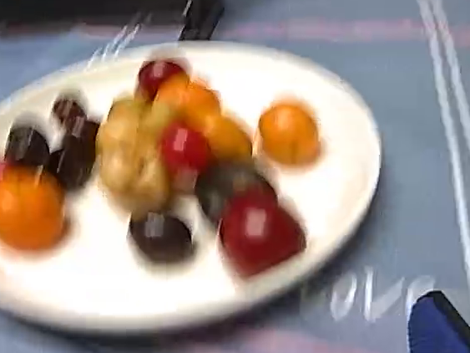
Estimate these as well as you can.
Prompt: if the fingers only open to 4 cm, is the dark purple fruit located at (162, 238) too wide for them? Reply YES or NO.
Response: NO

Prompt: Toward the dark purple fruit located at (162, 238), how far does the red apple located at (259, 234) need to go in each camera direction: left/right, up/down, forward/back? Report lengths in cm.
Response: Left: 4.2 cm / down: 0.6 cm / forward: 2.6 cm

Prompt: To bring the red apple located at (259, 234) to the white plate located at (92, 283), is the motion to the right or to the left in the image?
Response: Left

